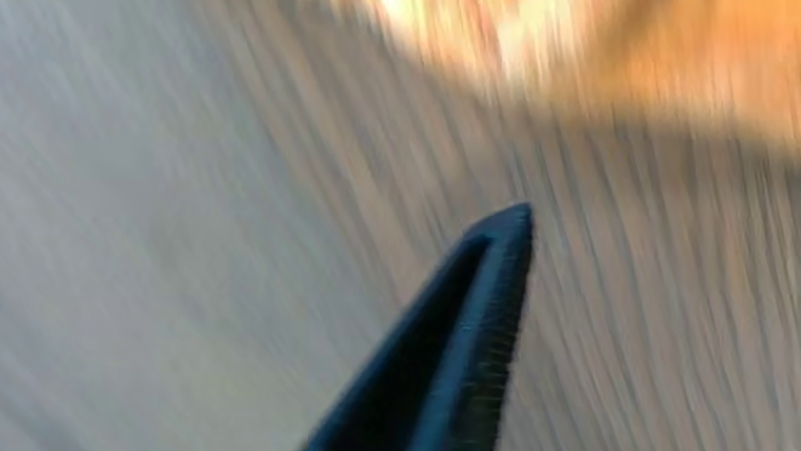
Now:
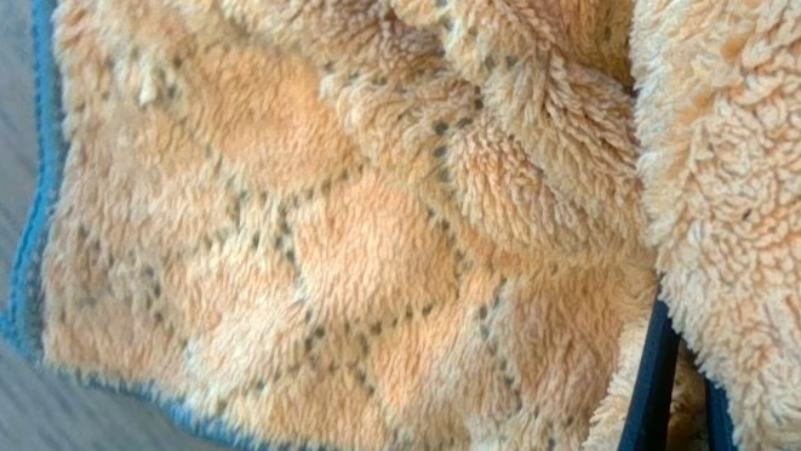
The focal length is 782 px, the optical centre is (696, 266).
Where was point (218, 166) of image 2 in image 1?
out of view
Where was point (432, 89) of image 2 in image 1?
out of view
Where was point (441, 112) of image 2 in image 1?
out of view
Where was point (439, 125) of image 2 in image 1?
out of view
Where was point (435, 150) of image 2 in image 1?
out of view
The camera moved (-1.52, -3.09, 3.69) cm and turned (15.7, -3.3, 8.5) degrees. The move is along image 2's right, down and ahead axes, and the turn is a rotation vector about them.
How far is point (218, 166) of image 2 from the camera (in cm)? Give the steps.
In image 1: out of view, so can't triangulate
Depth ~ 13.5 cm
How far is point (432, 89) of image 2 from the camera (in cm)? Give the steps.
In image 1: out of view, so can't triangulate
Depth ~ 13.0 cm
